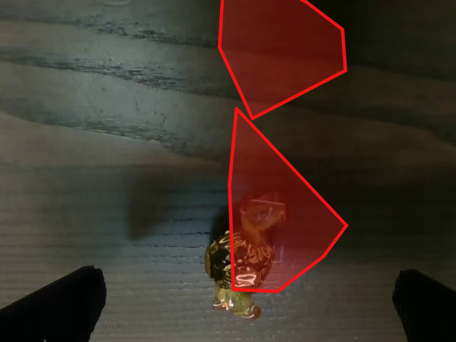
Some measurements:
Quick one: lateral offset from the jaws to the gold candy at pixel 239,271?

Left by 0.4 centimeters

